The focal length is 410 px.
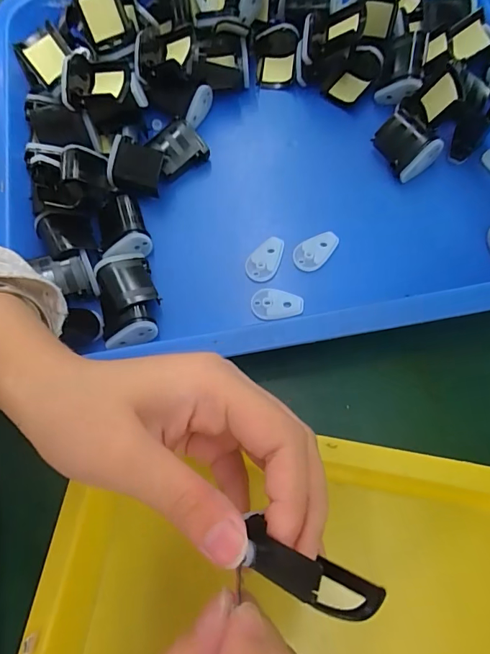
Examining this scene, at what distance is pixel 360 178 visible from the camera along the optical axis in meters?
0.318

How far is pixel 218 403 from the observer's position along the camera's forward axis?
13.7cm

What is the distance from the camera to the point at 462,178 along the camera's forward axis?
1.018 ft

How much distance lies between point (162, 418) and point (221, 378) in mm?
24

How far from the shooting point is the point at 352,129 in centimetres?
33.5

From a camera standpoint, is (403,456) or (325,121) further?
(325,121)

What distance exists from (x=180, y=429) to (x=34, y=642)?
165 millimetres

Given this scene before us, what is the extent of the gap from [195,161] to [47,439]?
25.0 centimetres

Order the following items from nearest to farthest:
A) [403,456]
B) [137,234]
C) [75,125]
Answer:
[403,456] → [137,234] → [75,125]

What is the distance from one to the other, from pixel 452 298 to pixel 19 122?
0.332 metres

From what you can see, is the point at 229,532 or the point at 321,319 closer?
the point at 229,532

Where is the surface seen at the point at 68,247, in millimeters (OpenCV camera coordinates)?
(-118, -52, 287)

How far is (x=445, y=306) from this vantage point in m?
0.243

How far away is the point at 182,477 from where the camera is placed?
13.0 cm

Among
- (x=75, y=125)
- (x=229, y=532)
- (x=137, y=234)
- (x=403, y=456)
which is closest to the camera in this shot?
(x=229, y=532)

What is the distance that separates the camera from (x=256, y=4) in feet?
1.142

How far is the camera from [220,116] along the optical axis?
1.158 ft

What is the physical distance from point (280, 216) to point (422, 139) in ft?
0.364

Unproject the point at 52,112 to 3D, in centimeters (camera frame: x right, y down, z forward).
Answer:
(-14.3, -15.8, 32.6)

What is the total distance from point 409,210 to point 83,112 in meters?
0.246

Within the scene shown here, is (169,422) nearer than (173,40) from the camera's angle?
Yes

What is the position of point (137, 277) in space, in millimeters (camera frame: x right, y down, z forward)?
(-73, -33, 288)

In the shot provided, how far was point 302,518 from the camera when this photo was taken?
0.421 feet
